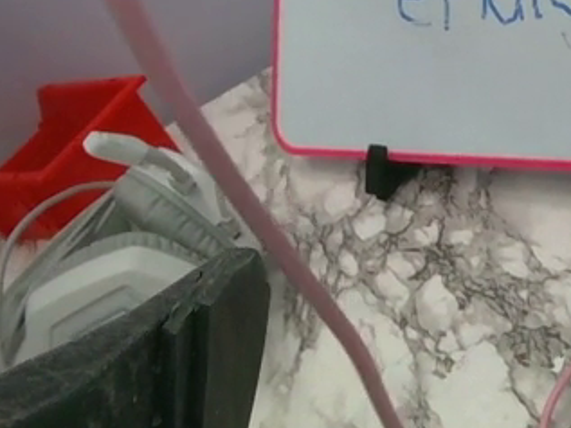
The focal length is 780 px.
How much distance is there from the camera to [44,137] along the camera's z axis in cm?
75.5

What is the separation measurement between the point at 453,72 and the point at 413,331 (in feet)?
0.51

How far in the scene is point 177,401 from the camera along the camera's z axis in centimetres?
10.8

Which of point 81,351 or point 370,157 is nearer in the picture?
point 81,351

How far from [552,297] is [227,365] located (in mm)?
287

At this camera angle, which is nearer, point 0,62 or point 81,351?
point 81,351

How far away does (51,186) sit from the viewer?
59.5cm

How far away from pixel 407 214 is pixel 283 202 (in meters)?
0.11

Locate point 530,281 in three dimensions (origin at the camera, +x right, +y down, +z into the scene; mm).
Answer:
(126, 35, 391)

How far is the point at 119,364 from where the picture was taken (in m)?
0.10

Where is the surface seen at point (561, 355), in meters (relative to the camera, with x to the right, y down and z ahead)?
(0.128, 0.067, 0.351)

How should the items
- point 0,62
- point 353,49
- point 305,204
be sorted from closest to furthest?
point 353,49
point 305,204
point 0,62

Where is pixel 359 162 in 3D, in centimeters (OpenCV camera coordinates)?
(5.3, -3.6, 54.9)

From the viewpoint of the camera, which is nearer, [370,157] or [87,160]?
[370,157]

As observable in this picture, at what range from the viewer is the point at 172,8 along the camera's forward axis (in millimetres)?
748

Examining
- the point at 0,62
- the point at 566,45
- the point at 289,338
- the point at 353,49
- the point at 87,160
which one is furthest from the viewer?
the point at 0,62

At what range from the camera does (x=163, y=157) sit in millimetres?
452

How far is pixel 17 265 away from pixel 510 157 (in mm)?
429

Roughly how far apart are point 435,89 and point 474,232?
9.1 centimetres

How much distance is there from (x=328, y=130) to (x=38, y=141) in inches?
13.15

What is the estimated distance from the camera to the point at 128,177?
1.545 feet

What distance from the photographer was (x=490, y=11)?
42.8cm

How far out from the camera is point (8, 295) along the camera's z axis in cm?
45.8
